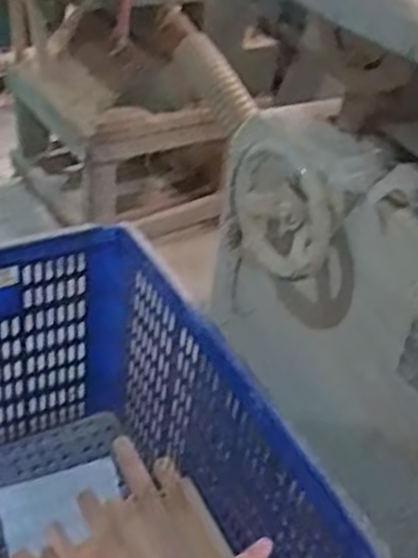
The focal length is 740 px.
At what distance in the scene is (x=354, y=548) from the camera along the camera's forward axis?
2.333ft

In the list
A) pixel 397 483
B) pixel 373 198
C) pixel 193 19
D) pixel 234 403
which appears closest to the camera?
pixel 373 198

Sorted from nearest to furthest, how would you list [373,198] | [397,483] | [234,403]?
[373,198] → [397,483] → [234,403]

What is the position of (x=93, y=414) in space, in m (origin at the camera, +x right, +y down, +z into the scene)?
(-0.190, 0.221, 1.239)

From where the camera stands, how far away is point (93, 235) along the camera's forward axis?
3.332 ft

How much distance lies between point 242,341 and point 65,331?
0.920ft

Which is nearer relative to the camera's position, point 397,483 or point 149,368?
point 397,483

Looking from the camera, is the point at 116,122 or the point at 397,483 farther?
the point at 116,122

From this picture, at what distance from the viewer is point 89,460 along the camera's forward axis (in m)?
1.18

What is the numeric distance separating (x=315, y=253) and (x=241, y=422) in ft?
0.77

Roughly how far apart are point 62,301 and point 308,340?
383 millimetres

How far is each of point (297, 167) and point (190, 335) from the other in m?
0.29

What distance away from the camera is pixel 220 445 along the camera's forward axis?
0.91 metres

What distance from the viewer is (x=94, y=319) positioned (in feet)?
3.69

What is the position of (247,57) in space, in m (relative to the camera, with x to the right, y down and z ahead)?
(0.079, -0.458, 1.501)

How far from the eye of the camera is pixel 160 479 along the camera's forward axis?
1054mm

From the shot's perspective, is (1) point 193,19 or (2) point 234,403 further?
(1) point 193,19

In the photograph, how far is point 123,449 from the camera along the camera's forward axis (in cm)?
110.8

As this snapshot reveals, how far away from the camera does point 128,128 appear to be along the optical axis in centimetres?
141.5

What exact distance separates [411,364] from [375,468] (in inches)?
5.36

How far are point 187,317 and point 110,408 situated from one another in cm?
39.3

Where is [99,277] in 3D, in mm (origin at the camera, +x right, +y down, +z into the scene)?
(-158, -3, 1074)

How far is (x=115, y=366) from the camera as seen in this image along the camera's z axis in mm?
1203
